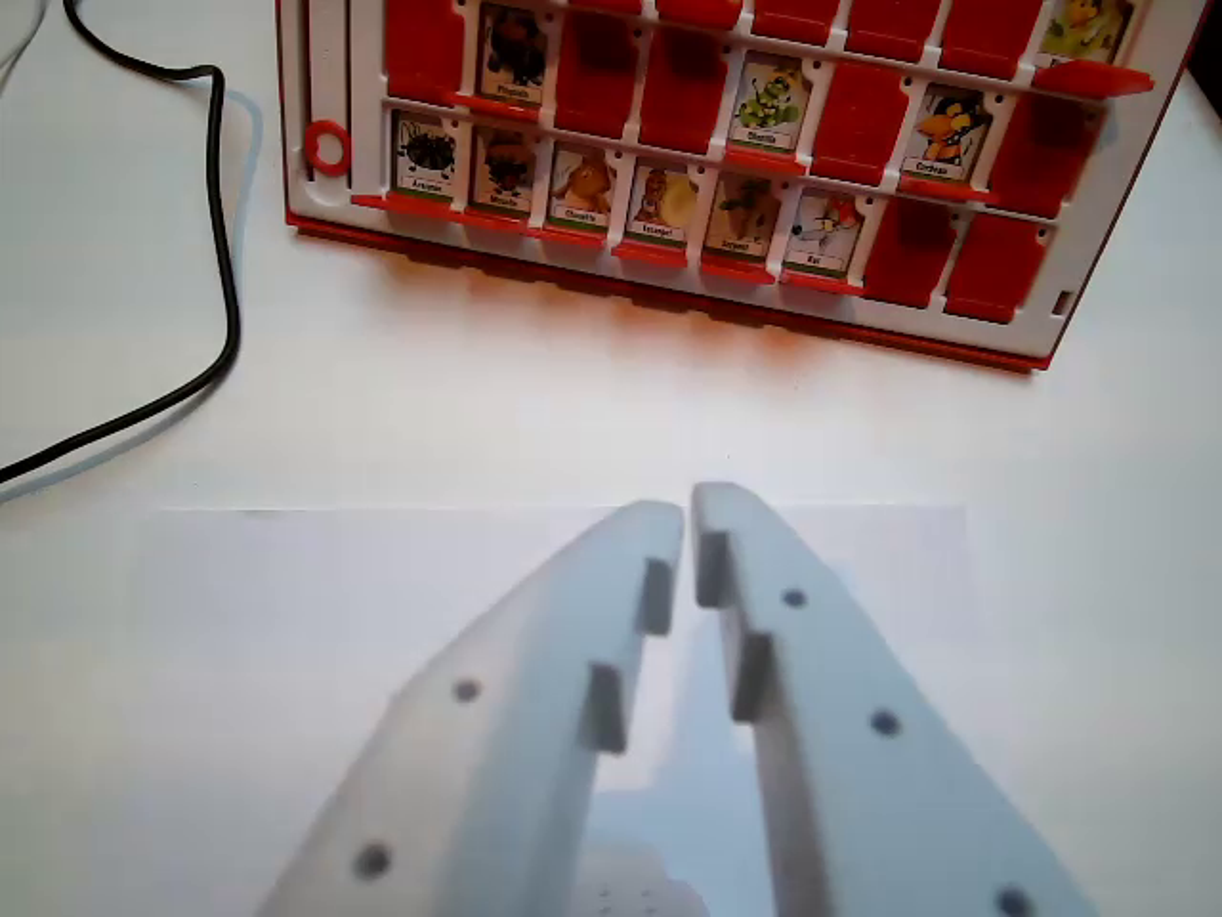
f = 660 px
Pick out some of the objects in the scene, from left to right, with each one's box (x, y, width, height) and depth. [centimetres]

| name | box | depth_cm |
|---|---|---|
| white paper sheet | [0, 506, 980, 411] | 20.6 |
| red board game | [277, 0, 930, 369] | 23.9 |
| small picture card | [391, 111, 65, 92] | 26.0 |
| small picture card | [472, 126, 63, 90] | 25.6 |
| small picture card | [477, 4, 69, 103] | 24.3 |
| small picture card | [548, 143, 67, 92] | 25.8 |
| small picture card | [624, 160, 73, 88] | 25.6 |
| small picture card | [705, 174, 76, 88] | 25.5 |
| small picture card | [729, 52, 81, 99] | 23.6 |
| small picture card | [785, 191, 78, 88] | 25.5 |
| small picture card | [901, 84, 92, 97] | 23.2 |

